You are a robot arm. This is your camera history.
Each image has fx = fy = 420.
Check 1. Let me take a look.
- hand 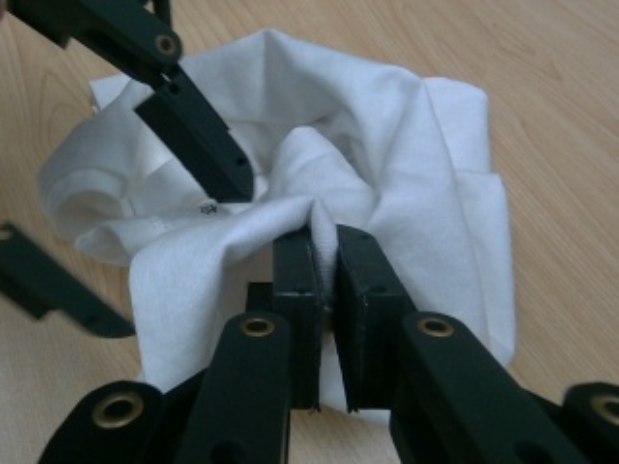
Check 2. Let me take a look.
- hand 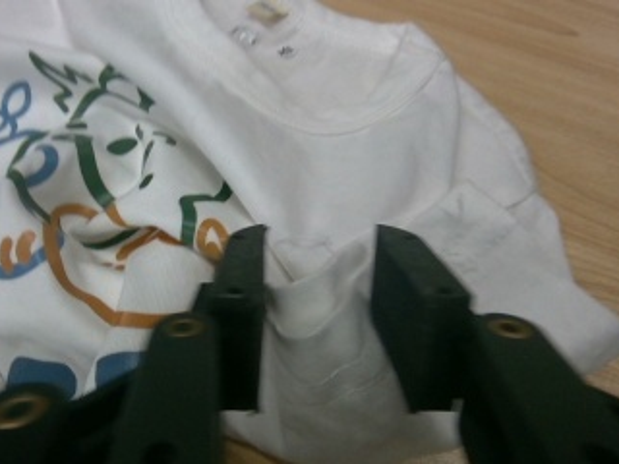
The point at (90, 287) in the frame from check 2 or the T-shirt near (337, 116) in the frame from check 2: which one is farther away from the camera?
the T-shirt near (337, 116) in the frame from check 2
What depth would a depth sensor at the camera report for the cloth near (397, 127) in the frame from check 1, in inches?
around 4.3 inches
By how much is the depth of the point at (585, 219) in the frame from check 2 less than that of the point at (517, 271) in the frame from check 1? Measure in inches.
2.1 inches
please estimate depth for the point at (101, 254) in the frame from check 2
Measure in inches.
around 4.9 inches
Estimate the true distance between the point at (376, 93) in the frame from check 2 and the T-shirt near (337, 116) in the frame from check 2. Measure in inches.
around 0.8 inches
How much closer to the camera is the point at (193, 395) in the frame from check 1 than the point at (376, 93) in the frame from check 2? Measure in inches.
4.0 inches
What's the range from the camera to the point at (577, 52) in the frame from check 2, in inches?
around 7.0 inches
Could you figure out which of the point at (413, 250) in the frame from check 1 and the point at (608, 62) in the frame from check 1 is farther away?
the point at (608, 62) in the frame from check 1
